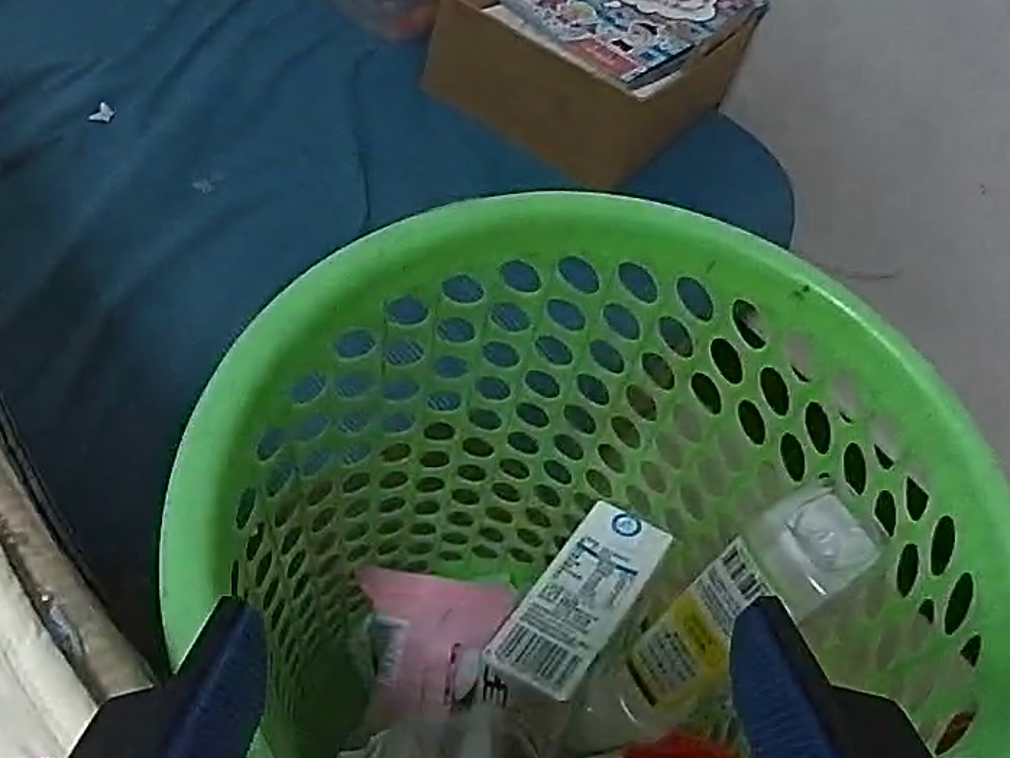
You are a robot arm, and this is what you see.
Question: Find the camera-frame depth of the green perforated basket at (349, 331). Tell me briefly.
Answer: That's 11.0 inches.

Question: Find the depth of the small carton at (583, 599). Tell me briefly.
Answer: That's 14.8 inches.

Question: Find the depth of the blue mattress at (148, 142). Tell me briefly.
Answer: That's 26.7 inches.

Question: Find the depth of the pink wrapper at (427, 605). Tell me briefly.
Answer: That's 14.8 inches.

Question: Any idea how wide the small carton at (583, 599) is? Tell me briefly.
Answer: Close to 1.6 inches.

